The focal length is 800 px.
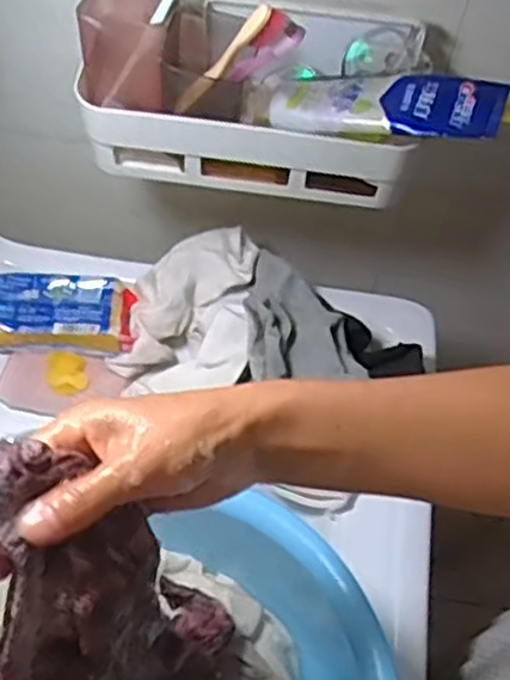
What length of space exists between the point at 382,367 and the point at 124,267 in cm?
25.5

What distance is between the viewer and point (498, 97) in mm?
574

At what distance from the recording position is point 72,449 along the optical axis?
0.373 metres

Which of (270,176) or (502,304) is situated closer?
(270,176)

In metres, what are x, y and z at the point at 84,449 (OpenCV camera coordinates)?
(-0.081, 0.053, 0.374)

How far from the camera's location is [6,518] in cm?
34.1

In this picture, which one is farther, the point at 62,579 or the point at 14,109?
the point at 14,109

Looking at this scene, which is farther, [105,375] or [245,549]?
[105,375]

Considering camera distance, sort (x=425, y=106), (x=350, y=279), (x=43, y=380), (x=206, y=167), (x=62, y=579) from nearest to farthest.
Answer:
(x=62, y=579)
(x=425, y=106)
(x=206, y=167)
(x=43, y=380)
(x=350, y=279)

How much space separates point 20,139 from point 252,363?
0.312 m

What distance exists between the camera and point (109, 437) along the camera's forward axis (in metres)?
0.374

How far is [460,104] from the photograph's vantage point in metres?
0.562

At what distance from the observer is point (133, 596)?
0.383 m

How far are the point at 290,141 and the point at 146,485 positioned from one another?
32.4 cm

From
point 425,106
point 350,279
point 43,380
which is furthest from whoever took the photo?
point 350,279

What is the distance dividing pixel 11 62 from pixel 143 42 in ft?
0.591

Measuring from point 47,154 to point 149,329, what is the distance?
8.15 inches

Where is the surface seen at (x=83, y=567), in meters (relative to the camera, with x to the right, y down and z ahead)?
(-0.080, 0.106, 0.361)

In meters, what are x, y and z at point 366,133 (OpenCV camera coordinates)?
(0.077, -0.143, 0.583)

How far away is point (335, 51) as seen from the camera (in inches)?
25.51

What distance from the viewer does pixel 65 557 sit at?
358 millimetres

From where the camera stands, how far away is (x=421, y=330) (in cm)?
73.5

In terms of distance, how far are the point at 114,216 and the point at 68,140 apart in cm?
9.7
